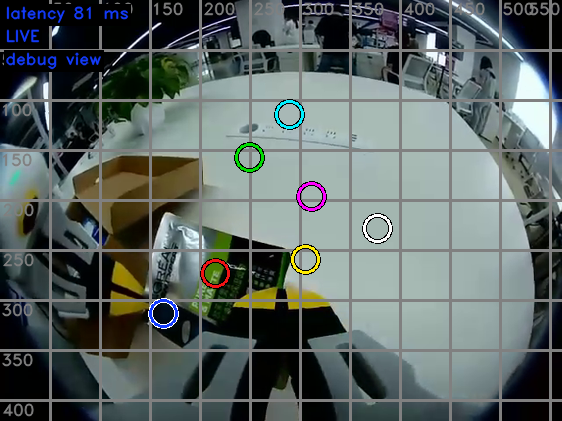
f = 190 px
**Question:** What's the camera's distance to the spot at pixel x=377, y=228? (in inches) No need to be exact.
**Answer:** 8 inches

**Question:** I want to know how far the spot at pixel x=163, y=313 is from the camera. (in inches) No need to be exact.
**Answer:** 5 inches

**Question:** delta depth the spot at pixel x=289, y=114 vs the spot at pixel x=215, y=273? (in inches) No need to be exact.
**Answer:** 10 inches

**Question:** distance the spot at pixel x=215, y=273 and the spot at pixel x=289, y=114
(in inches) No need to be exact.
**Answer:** 15 inches

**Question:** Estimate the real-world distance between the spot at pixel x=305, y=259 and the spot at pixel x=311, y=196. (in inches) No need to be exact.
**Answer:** 3 inches

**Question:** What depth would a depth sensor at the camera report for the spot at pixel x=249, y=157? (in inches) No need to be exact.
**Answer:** 12 inches

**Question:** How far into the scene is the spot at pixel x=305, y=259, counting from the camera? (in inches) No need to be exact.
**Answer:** 7 inches

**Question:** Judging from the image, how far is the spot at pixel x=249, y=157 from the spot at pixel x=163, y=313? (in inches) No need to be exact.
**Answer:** 10 inches

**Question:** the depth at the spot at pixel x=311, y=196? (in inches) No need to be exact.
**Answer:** 9 inches

